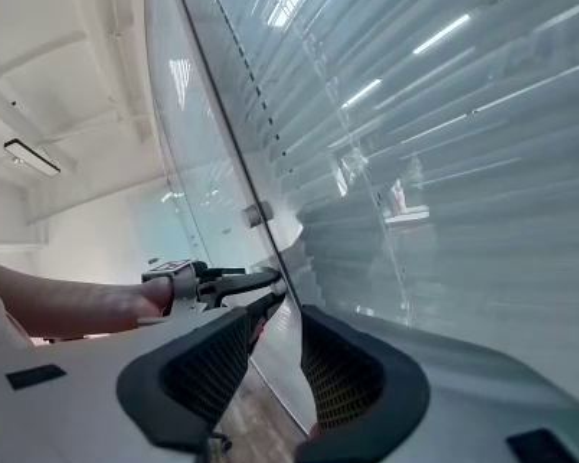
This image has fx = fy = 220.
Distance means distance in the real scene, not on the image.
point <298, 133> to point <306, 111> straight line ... 2.8 centimeters
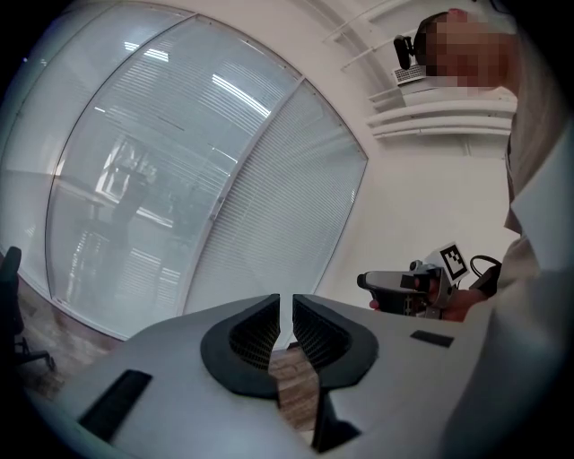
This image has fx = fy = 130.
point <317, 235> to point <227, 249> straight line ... 72.9 centimeters
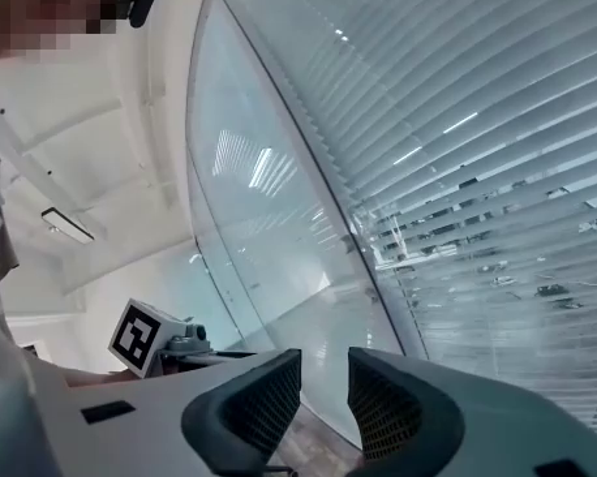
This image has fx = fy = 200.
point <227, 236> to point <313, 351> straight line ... 82.7 centimeters
